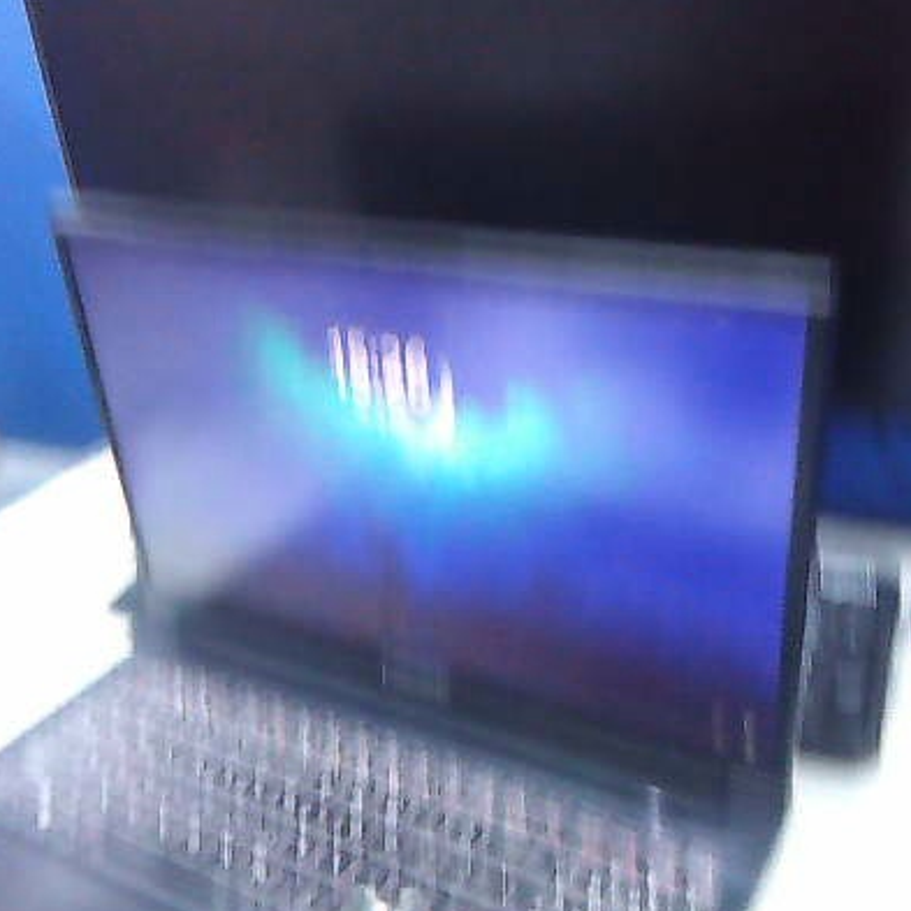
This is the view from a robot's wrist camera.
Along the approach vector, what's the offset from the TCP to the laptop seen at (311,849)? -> 23.6 cm
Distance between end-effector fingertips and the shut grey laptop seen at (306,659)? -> This photo doesn't show any shut grey laptop.
